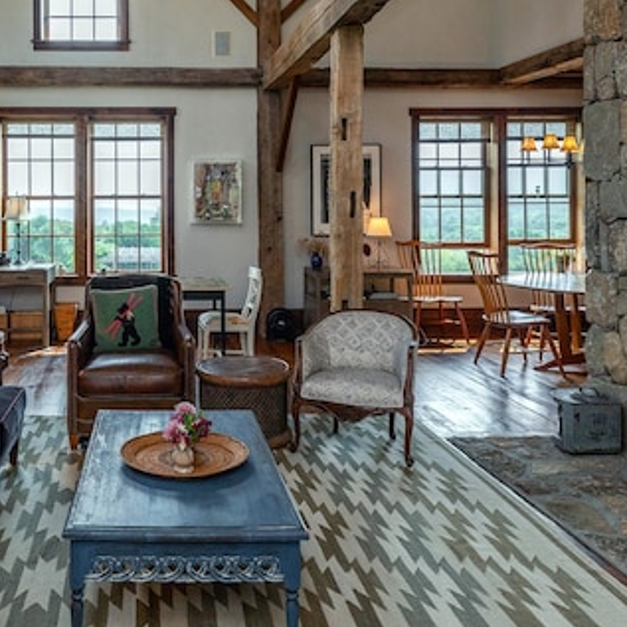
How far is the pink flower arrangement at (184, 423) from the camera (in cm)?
283.2
